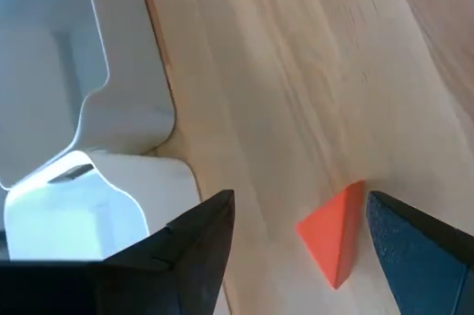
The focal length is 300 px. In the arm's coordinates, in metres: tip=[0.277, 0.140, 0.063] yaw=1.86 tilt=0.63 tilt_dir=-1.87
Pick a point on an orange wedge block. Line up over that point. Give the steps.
Orange wedge block: pixel (335, 233)
Spot straight below the gripper: (347, 190)
Error right in the image ≈ -0.006 m
Error up in the image ≈ -0.022 m
Image right, in the arm's axes = (cos(yaw), sin(yaw)) = (cos(1.86), sin(1.86)) = (-0.285, 0.958)
Image up, in the arm's axes = (-sin(yaw), cos(yaw)) = (-0.958, -0.285)
Move = error right · image right + error up · image up = -0.006 · (-0.285, 0.958) + (-0.022) · (-0.958, -0.285) = (0.023, 0.001) m
Target = tip + move = (0.277, 0.140) + (0.023, 0.001) = (0.300, 0.141) m
Length of the move = √(0.023² + 0.001²) = 0.023 m
Lined up to begin with (within 0.02 m)? 0.023 ≥ 0.02, so no
